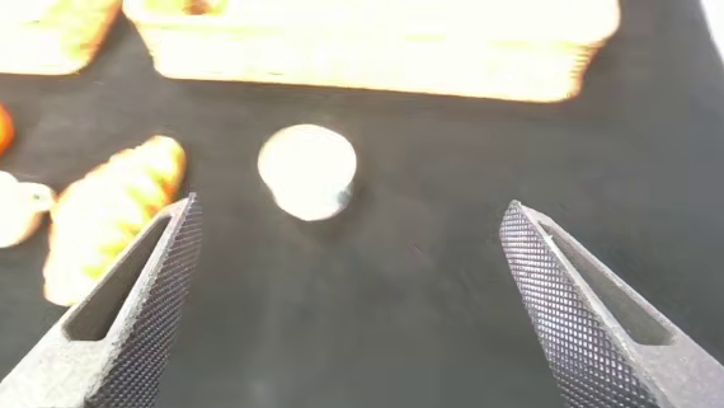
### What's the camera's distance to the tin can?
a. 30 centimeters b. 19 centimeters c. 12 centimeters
a.

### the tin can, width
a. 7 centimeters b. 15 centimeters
a.

